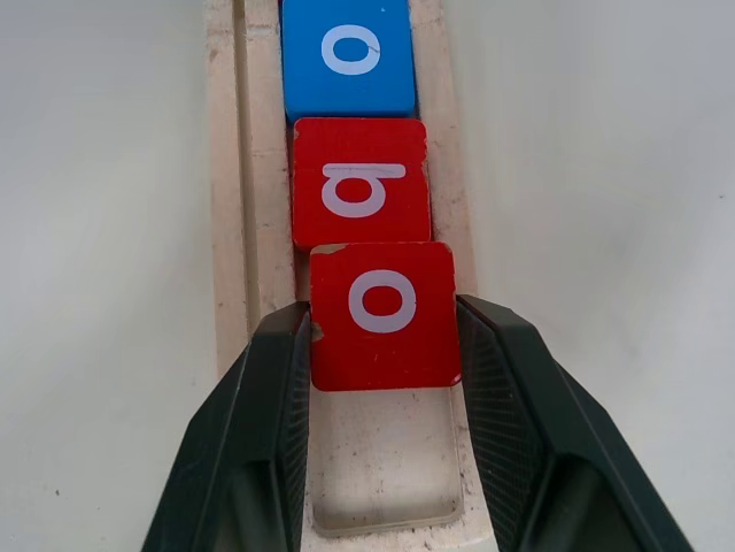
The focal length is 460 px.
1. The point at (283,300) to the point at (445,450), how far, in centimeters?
That's roughly 5 cm.
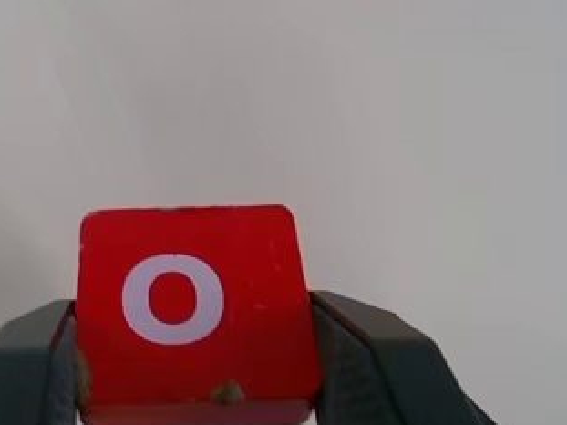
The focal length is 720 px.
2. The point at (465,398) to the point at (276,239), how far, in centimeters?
That's roughly 4 cm.
